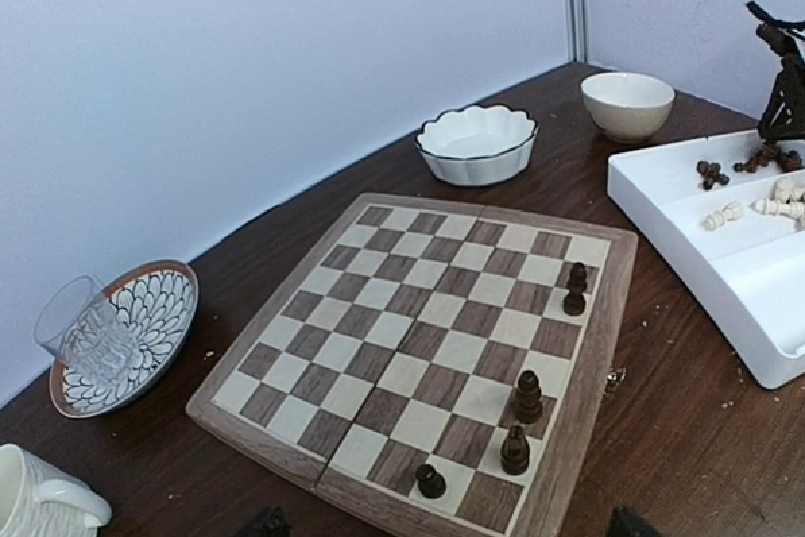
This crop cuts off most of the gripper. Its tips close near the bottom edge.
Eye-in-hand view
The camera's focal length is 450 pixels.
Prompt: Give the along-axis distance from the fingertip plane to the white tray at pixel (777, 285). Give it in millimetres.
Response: 238 mm

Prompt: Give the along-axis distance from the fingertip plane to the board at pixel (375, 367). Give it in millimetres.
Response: 203 mm

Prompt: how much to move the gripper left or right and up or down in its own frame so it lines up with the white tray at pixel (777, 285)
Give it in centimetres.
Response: right: 28.5 cm / down: 3.4 cm

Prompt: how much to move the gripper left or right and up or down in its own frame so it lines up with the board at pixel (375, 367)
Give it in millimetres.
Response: left: 51 mm / down: 86 mm

